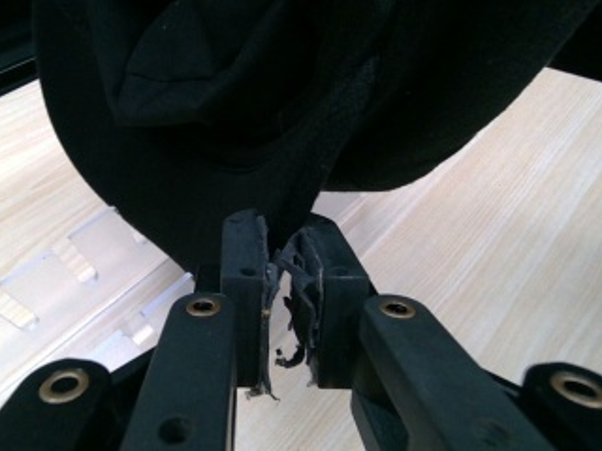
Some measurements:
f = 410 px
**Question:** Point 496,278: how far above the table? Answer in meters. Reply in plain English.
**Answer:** Its height is 0.000 meters.

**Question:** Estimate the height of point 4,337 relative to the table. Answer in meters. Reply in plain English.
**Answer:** Its height is 0.040 meters.

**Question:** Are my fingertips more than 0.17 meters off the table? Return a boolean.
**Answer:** false

